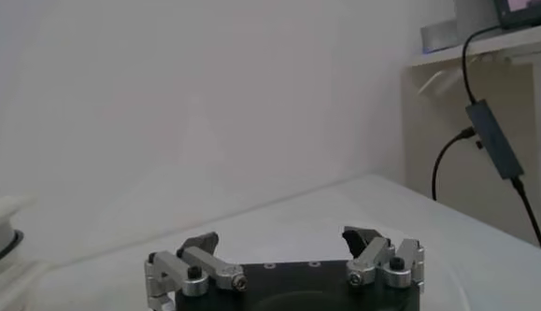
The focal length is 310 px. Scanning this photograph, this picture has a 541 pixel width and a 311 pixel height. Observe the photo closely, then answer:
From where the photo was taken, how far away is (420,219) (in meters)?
0.427

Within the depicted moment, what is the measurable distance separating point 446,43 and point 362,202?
1.073 feet

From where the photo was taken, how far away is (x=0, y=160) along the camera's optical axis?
553mm

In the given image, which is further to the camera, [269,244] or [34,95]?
[34,95]

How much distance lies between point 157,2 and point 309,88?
0.316m

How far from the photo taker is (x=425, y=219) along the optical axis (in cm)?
42.7

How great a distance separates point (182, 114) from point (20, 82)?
11.21 inches

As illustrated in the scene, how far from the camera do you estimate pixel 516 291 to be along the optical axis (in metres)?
0.268

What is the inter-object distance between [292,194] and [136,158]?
1.054ft

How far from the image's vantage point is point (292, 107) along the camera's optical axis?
61.5 centimetres

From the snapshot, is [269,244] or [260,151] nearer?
[269,244]

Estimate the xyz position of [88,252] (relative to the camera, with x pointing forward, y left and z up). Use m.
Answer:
(0.608, 0.370, -0.197)

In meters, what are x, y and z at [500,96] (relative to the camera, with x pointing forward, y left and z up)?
(0.577, -0.427, 0.109)

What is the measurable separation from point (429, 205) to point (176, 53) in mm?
496

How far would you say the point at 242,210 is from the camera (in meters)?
0.643

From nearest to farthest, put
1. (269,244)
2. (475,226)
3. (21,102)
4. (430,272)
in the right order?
(430,272)
(475,226)
(269,244)
(21,102)

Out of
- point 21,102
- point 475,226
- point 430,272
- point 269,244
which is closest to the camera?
point 430,272

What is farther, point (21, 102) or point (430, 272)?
point (21, 102)

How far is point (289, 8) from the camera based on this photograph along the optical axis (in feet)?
1.887

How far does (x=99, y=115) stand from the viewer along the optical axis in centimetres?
56.4

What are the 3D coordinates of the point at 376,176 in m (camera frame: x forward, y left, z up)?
(0.642, -0.219, -0.045)

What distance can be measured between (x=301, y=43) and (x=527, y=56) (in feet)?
1.190

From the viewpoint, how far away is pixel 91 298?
0.444 m
